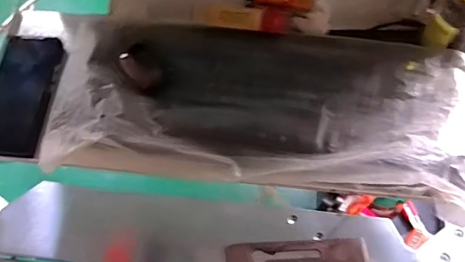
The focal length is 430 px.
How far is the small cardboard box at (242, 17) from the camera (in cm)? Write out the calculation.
Edges: (192, 12), (291, 22)
Actual size ~ 11.3 cm
Size in pixels = sqrt((291 - 192)**2 + (22 - 12)**2) = 100 px
Distance = focal length * actual size / size in pixels = 430 * 11.3 / 100 = 48.6 cm
